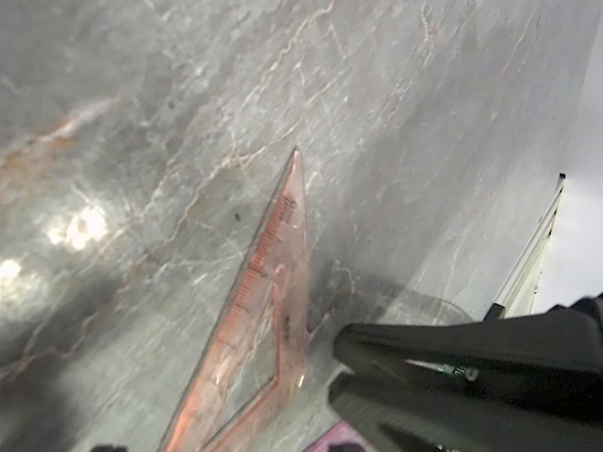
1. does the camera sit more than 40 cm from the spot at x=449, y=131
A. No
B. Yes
A
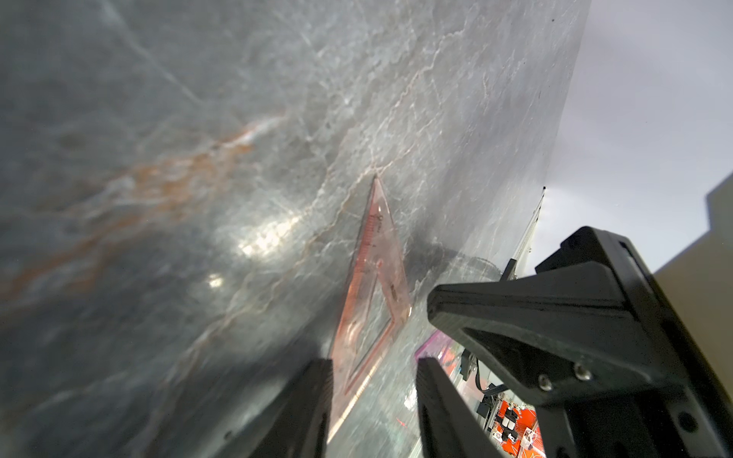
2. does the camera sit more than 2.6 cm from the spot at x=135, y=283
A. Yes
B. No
A
